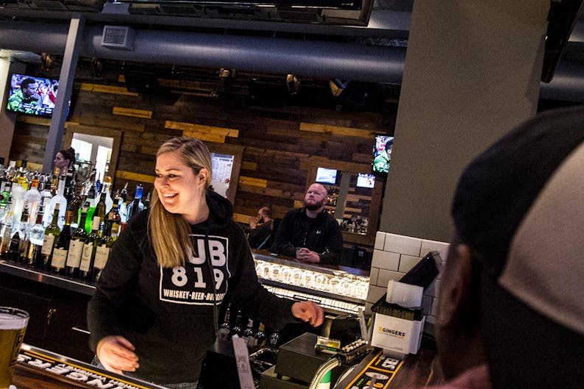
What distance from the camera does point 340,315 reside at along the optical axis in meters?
2.98

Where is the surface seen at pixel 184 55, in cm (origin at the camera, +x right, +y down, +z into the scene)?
(-119, -153, 693)

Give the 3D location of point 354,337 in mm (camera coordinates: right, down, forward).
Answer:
(245, 566, 2605)

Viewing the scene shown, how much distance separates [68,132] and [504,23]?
339 inches

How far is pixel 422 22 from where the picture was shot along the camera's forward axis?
3221mm

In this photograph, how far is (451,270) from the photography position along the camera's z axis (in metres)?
0.59

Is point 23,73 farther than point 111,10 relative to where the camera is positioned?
Yes

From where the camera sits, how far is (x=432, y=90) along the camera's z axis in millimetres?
3177

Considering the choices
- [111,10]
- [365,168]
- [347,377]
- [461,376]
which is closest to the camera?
[461,376]

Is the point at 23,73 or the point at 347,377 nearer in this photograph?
the point at 347,377

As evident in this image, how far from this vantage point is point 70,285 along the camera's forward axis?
133 inches

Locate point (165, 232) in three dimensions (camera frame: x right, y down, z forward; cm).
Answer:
(-47, 14, 238)

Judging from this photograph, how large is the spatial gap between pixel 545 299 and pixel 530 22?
115 inches

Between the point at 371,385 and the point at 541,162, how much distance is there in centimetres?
155

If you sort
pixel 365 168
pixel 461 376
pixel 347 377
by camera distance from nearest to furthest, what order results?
1. pixel 461 376
2. pixel 347 377
3. pixel 365 168

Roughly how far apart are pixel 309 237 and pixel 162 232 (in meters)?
3.72

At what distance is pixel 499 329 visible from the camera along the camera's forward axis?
19.7 inches

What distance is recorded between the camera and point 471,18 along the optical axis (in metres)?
3.15

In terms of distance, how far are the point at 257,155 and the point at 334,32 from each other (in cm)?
306

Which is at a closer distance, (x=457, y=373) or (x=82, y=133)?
(x=457, y=373)

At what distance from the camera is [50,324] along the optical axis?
348 cm

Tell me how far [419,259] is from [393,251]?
131mm

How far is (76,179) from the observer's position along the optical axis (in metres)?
4.52
